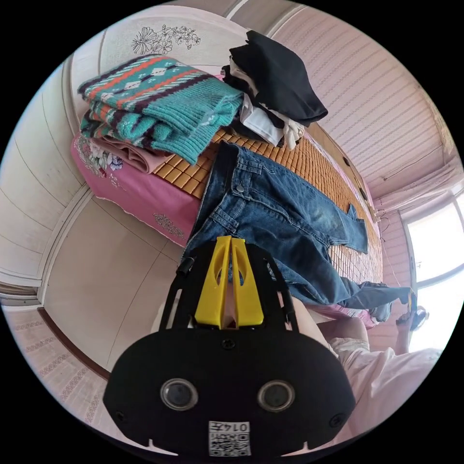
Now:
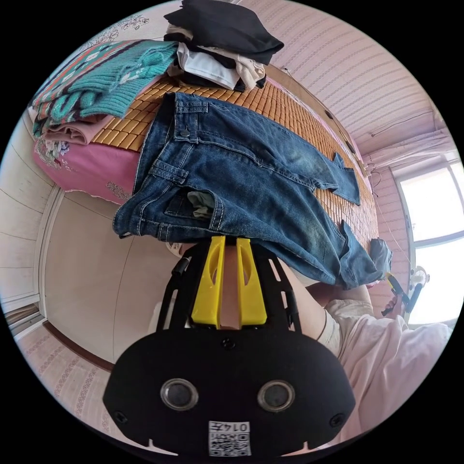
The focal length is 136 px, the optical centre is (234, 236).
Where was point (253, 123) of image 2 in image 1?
[288, 183]
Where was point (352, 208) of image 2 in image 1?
[360, 256]
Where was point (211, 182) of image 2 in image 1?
[254, 235]
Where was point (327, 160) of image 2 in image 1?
[342, 214]
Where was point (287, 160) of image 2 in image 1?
[311, 219]
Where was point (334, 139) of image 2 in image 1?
[349, 189]
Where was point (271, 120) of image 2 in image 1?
[302, 178]
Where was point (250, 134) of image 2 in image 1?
[286, 196]
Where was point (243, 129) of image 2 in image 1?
[283, 192]
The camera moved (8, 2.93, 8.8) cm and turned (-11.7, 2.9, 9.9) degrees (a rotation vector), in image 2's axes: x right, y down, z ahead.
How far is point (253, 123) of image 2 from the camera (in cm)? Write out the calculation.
Match in image 1: (288, 183)
Lens distortion: too large to triangulate
Depth ≈ 36.9 cm
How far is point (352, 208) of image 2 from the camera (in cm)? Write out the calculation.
Match in image 1: (360, 256)
Lens distortion: too large to triangulate
Depth ≈ 68.3 cm
